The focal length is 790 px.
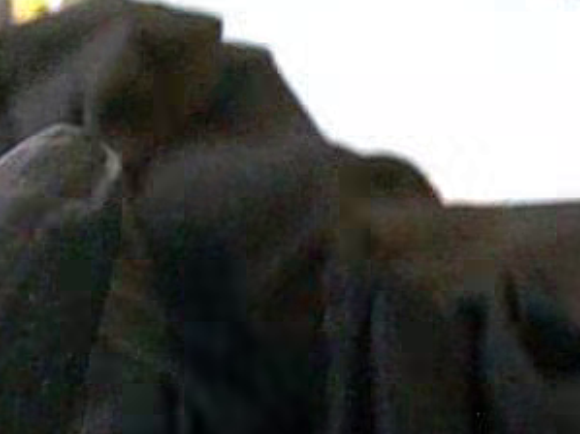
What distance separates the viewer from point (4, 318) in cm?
6.7

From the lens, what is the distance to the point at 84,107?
0.152m

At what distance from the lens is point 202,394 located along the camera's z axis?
16.0cm

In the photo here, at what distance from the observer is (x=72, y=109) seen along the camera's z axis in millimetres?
155

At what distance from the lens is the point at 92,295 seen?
8.9 centimetres

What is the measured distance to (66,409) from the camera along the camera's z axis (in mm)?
83

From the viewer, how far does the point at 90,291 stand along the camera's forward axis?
88 millimetres

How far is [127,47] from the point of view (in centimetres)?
16.5

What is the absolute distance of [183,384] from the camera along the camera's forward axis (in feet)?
0.526
